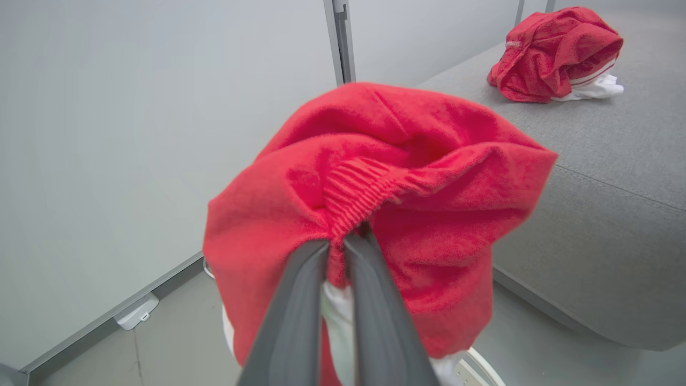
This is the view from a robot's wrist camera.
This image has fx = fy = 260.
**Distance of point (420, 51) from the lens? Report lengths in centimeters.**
About 89.7 centimeters

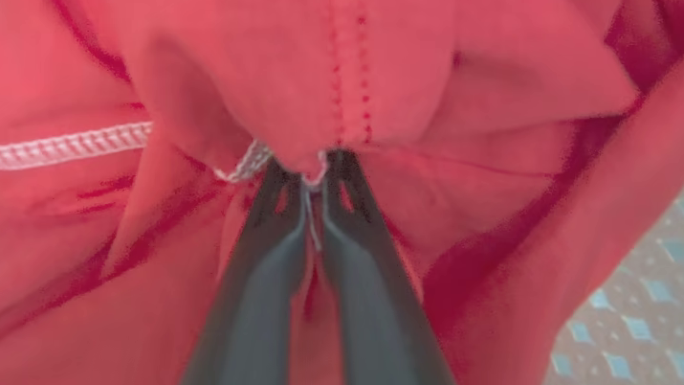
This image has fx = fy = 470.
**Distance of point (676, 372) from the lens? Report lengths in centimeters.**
About 11.7 centimeters

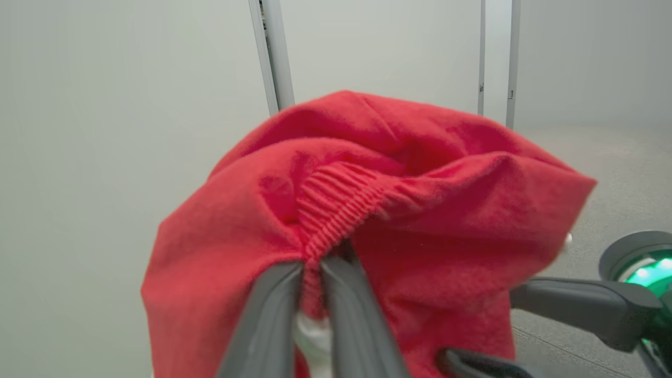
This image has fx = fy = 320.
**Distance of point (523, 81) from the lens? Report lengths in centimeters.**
About 137.4 centimeters

